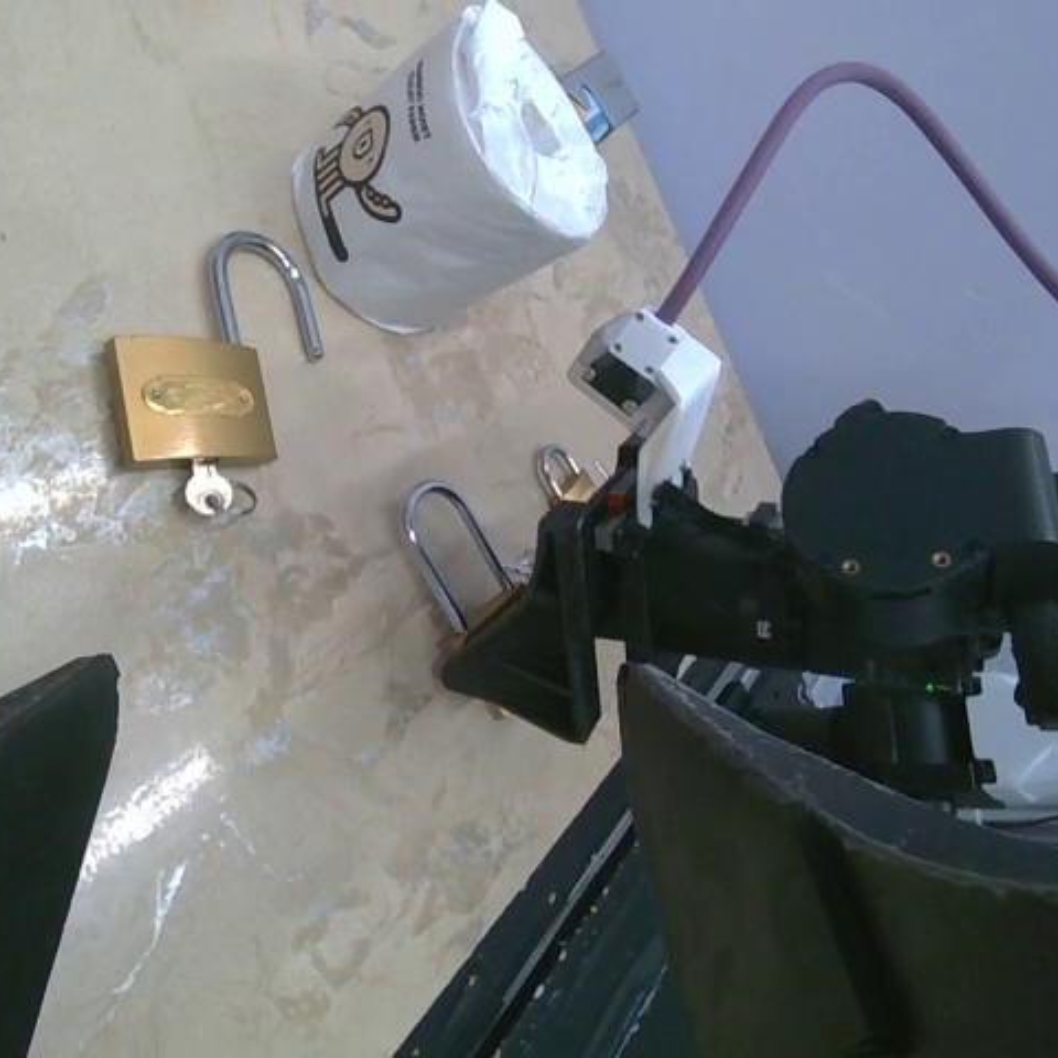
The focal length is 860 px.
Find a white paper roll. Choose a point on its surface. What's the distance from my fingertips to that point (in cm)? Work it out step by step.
Where the fingertips would meet: pixel (363, 678), depth ≈ 14.8 cm
White paper roll: pixel (452, 186), depth ≈ 35.9 cm
Ahead = object depth - fingertip depth = 35.9 - 14.8 = 21.1 cm
Right of the fingertips ≈ 2.6 cm
Down from the fingertips ≈ -17.1 cm
Total distance = √(ahead² + right² + down²) = √(21.1² + 2.6² + (-17.1)²) = 27.3 cm
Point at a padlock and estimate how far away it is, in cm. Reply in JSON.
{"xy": [192, 402], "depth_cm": 34.0}
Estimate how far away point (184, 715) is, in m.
0.325
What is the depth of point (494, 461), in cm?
48.5
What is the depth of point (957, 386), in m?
0.681
